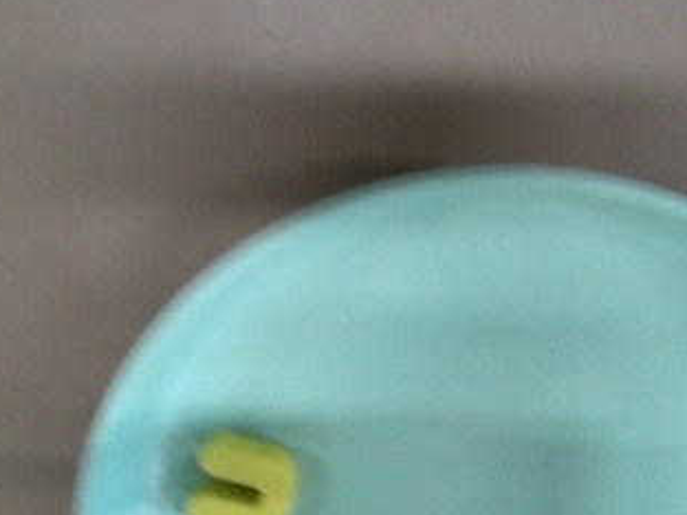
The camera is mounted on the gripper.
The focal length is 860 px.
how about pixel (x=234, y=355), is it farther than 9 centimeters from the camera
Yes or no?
Yes
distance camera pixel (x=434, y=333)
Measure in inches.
8.1 inches
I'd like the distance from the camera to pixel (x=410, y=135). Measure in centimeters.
19.5 centimeters
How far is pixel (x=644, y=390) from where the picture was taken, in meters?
0.204 meters
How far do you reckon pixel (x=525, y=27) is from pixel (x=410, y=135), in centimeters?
3.5 centimeters
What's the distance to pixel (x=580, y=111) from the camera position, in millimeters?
189 millimeters
